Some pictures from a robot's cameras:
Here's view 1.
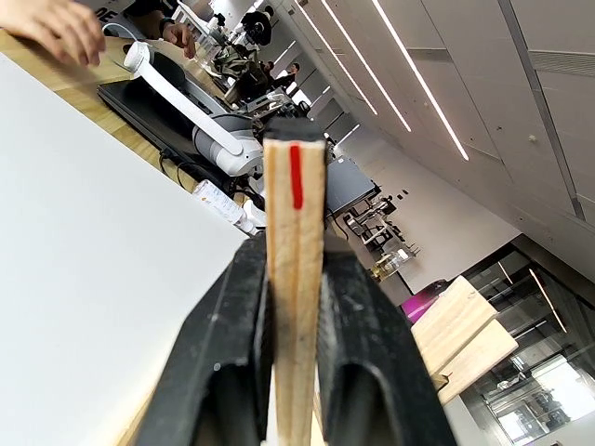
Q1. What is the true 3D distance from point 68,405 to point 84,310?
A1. 2.6in

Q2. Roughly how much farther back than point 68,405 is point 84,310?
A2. 1.7in

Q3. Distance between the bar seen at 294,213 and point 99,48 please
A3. 21.7in

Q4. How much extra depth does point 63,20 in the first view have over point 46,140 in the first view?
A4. 3.7in

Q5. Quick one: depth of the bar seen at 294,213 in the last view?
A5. 2.5in

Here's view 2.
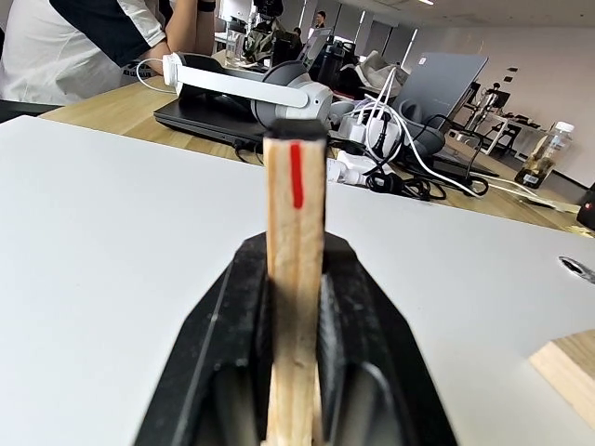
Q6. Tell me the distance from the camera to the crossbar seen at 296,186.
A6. 2.4in

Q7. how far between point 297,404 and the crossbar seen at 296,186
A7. 2.6in

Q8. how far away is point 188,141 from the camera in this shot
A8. 15.8in

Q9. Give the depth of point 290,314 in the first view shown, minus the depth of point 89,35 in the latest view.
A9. -27.0in

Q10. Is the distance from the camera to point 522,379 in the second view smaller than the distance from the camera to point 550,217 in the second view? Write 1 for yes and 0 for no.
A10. 1

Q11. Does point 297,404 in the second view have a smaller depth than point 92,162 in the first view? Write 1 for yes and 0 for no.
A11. 1

